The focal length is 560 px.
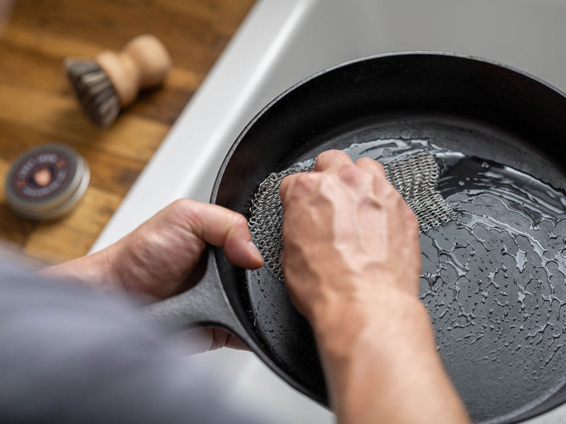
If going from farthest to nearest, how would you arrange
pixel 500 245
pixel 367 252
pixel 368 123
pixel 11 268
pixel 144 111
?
pixel 144 111
pixel 368 123
pixel 500 245
pixel 367 252
pixel 11 268

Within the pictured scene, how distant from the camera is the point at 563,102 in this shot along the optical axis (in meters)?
0.44

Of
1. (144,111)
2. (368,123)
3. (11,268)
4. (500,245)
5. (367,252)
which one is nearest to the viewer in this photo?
(11,268)

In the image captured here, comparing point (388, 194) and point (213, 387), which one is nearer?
point (213, 387)

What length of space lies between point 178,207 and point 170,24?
1.69ft

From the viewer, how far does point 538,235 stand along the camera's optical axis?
452 mm

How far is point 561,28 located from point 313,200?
0.47 meters

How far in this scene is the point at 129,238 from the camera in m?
0.49

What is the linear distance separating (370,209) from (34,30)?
2.47 feet

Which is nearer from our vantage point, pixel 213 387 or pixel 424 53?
pixel 213 387

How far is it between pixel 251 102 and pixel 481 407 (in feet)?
1.43

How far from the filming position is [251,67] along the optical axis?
2.27ft

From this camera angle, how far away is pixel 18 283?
0.20 metres

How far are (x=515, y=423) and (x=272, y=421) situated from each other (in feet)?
0.66

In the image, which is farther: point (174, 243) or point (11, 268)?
point (174, 243)

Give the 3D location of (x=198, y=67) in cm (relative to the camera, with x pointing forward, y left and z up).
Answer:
(84, 13, 22)

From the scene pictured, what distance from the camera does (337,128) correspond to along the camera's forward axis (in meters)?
0.53

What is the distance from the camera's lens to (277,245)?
1.49 ft

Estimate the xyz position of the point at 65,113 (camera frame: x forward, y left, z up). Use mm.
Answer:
(835, 325, 147)

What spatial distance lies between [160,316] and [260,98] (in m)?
0.40

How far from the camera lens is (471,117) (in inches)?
20.4

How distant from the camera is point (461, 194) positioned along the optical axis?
476 millimetres

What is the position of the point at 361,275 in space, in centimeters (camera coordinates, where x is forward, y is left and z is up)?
(35, -5, -4)
